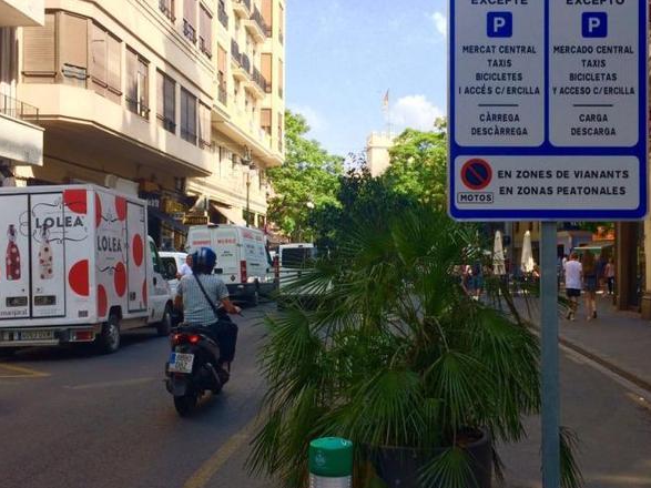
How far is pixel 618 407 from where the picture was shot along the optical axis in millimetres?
9924

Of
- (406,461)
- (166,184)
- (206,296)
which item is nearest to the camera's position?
(406,461)

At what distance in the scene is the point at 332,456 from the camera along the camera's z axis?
4.04 metres

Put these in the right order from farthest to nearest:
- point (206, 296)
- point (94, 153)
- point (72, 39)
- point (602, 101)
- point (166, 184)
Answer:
1. point (166, 184)
2. point (94, 153)
3. point (72, 39)
4. point (206, 296)
5. point (602, 101)

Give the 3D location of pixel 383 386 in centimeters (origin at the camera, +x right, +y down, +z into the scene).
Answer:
(32, 78, 465)

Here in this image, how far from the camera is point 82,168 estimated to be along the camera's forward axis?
27.6 m

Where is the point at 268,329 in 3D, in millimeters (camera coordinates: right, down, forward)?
(-339, 519, 5184)

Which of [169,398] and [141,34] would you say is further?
[141,34]

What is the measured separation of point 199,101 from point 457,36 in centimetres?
3368

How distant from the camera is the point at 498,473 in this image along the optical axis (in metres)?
5.39

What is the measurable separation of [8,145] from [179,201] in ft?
48.5

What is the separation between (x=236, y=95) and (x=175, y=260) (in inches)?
1042

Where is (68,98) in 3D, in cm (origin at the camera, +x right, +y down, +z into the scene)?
(-690, -393, 2339)

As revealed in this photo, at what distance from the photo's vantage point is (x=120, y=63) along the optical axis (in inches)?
1030

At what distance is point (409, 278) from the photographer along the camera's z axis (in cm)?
509

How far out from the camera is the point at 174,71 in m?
31.9

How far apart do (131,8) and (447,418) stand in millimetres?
24572

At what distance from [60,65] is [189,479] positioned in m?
19.5

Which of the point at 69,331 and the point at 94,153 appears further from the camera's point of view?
the point at 94,153

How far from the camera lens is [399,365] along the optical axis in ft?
16.2

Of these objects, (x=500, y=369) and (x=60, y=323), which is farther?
(x=60, y=323)

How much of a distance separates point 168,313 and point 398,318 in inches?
561

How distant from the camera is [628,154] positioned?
3246 millimetres
